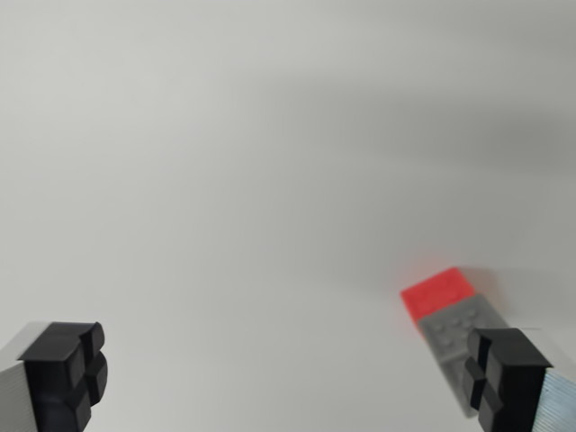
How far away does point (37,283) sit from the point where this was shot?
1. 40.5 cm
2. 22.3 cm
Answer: 1. 40.5 cm
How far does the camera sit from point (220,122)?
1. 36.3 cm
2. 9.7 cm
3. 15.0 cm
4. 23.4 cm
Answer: 1. 36.3 cm
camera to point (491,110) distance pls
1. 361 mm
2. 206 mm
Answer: 1. 361 mm
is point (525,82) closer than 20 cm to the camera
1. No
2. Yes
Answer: 1. No
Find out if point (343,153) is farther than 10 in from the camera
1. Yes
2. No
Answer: 1. Yes
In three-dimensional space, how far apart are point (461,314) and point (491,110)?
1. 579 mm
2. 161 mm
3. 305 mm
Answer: 2. 161 mm
